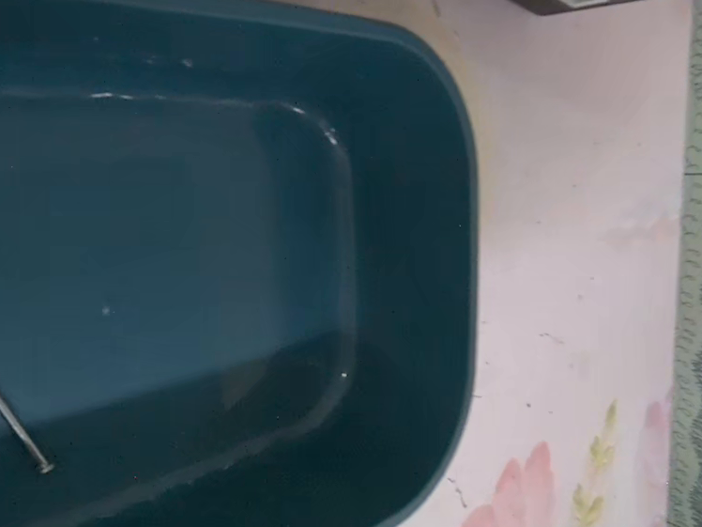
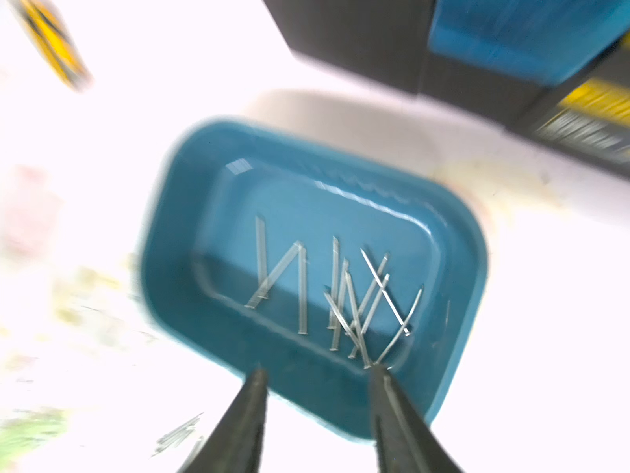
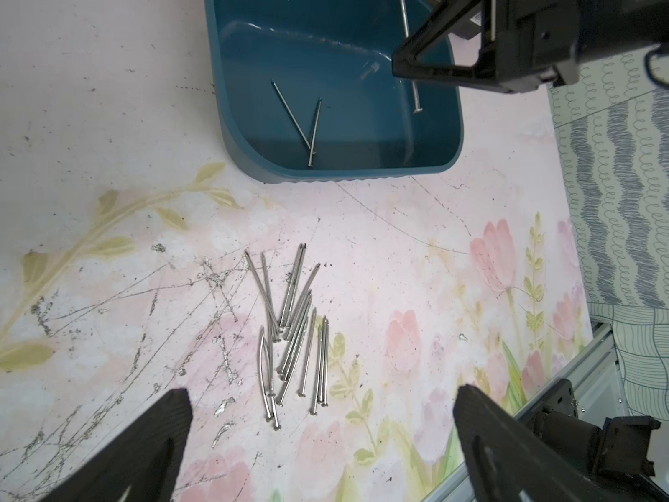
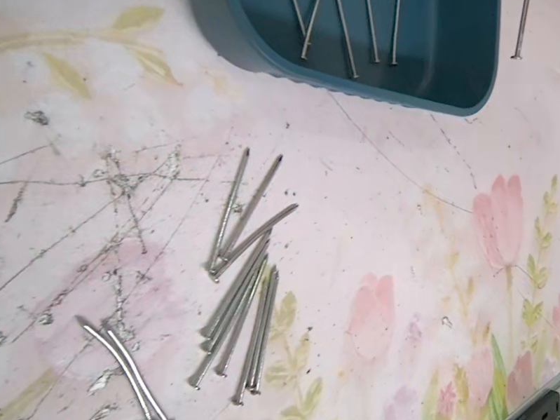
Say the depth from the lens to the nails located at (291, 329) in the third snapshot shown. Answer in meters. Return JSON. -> {"value_m": 0.258}
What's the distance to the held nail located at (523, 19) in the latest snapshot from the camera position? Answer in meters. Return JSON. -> {"value_m": 0.475}
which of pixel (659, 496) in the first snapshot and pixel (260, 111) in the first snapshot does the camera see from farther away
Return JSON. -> {"value": "pixel (659, 496) in the first snapshot"}
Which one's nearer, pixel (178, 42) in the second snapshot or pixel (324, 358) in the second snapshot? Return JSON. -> {"value": "pixel (324, 358) in the second snapshot"}
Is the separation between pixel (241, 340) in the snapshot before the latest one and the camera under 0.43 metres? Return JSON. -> {"value": true}
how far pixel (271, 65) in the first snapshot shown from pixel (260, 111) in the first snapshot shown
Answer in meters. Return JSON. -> {"value_m": 0.029}
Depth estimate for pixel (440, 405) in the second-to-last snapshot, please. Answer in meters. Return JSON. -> {"value_m": 0.352}
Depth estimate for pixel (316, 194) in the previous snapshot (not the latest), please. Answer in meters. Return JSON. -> {"value_m": 0.281}
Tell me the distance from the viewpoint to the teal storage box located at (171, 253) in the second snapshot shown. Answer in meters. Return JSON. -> {"value_m": 0.242}
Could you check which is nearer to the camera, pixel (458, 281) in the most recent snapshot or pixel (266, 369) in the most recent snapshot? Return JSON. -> {"value": "pixel (266, 369) in the most recent snapshot"}
